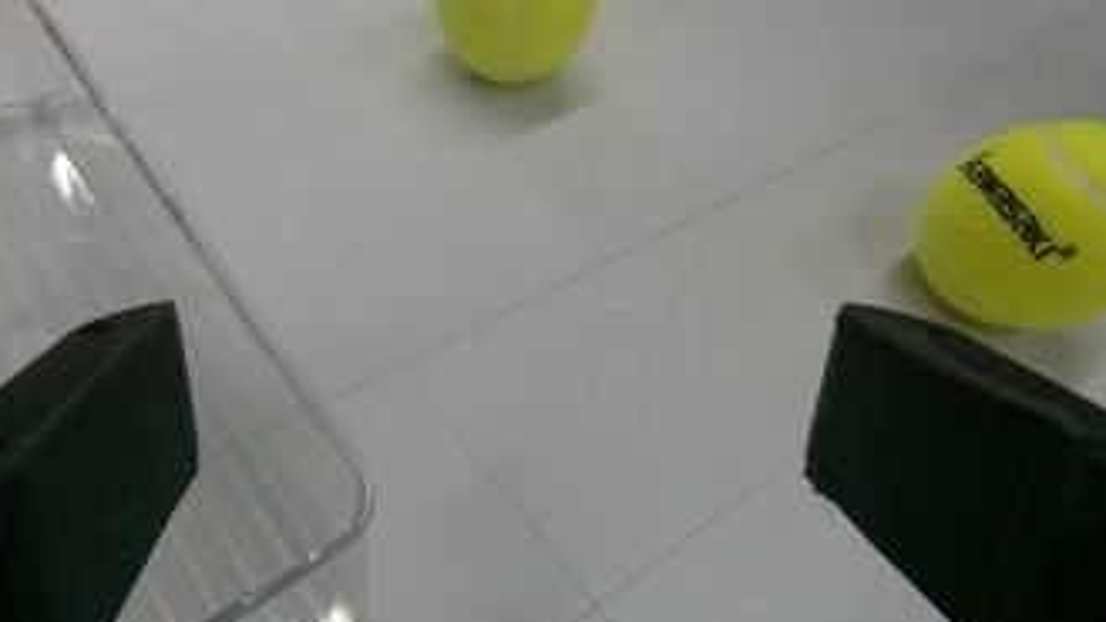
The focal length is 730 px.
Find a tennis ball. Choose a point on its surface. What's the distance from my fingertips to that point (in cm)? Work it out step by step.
Where the fingertips would meet: at (489, 372), depth ≈ 10.8 cm
Tennis ball: at (1043, 240), depth ≈ 21.4 cm
Forward = object depth - fingertip depth = 21.4 - 10.8 = 10.6 cm
Right of the fingertips ≈ 16.9 cm
Down from the fingertips ≈ -4.4 cm
Straight-line distance = √(forward² + right² + down²) = √(10.6² + 16.9² + (-4.4)²) = 20.4 cm
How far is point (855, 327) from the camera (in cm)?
8.8
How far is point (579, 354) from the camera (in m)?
0.236
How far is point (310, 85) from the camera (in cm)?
30.3
